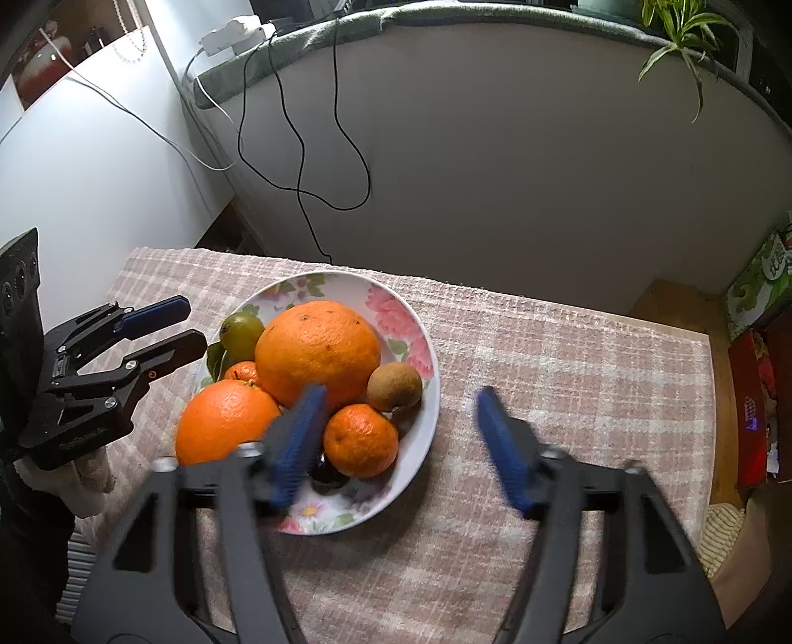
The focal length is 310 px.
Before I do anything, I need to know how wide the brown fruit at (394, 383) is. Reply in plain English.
The real width of the brown fruit at (394, 383) is roughly 2.9 centimeters.
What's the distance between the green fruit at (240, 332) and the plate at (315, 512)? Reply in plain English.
The green fruit at (240, 332) and the plate at (315, 512) are 12.5 centimeters apart.
